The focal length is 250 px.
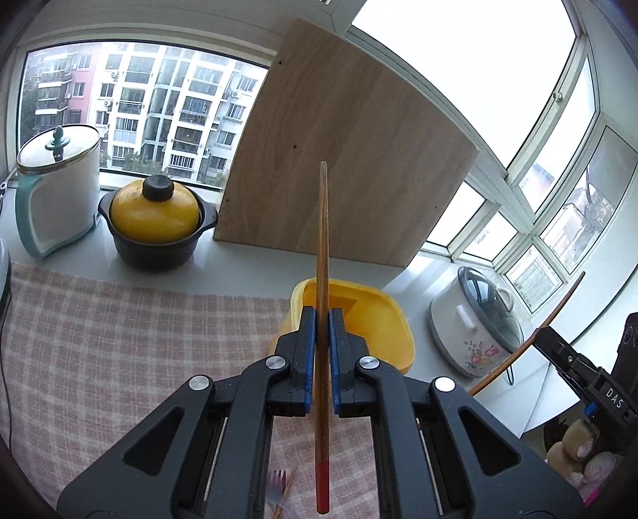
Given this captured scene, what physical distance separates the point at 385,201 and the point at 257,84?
1.179 ft

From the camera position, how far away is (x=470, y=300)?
429mm

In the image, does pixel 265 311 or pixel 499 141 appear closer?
pixel 265 311

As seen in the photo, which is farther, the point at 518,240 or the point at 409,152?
the point at 518,240

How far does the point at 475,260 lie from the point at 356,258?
0.933 m

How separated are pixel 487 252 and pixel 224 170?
54.69 inches

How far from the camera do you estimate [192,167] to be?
45.2 centimetres

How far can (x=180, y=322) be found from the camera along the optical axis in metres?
0.281

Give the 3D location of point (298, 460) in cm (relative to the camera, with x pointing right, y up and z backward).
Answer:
(-2.5, -24.9, -21.6)

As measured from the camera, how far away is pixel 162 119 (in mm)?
352

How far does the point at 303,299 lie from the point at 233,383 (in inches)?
7.11

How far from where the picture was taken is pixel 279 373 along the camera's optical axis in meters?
0.073

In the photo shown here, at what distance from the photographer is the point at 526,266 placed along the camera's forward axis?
122.5 centimetres

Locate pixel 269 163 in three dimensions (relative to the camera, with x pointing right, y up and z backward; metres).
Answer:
(-0.080, 0.142, -0.368)

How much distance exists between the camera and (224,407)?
63 mm

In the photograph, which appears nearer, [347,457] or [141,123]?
[347,457]

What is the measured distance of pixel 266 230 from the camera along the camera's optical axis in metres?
0.450

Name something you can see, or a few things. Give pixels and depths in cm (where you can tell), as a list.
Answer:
- pink checked cloth [120,327]: 22.4 cm
- yellow-lidded black pot [156,224]: 26.8 cm
- white-teal kettle [56,200]
- red-tipped chopstick [322,256]
- wooden board [351,176]: 44.4 cm
- open yellow container [371,319]: 31.1 cm
